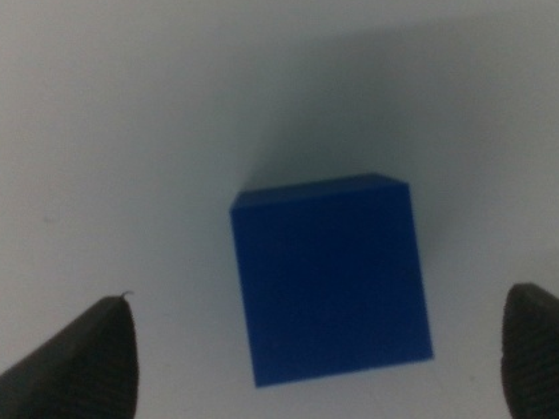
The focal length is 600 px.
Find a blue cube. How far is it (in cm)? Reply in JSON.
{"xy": [330, 277], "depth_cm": 15.6}
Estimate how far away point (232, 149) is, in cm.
20.2
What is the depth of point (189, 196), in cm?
20.2
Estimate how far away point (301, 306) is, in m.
0.157
